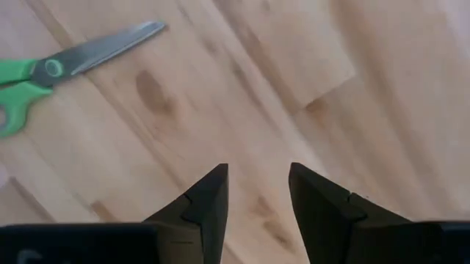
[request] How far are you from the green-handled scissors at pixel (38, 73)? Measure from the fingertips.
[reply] 16.1 cm.
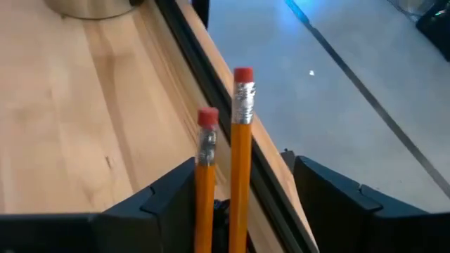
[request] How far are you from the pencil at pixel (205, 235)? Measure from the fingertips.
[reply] 3.7 cm.
